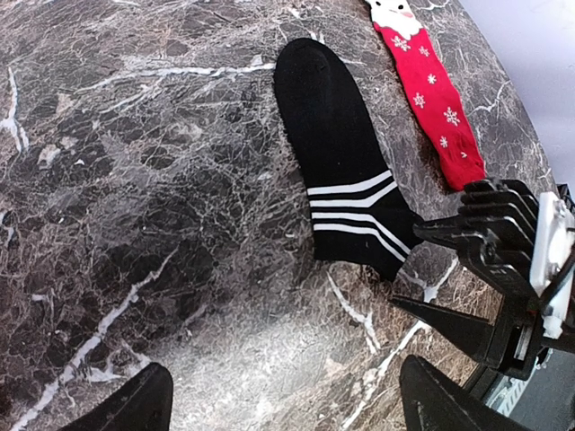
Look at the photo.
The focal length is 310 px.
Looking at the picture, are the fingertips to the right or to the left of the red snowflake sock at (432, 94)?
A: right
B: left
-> B
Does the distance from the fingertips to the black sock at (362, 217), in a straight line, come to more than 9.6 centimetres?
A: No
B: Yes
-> B
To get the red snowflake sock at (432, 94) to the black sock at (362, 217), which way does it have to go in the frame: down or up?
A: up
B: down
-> B
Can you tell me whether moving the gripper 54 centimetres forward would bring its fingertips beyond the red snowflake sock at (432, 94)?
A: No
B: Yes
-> B
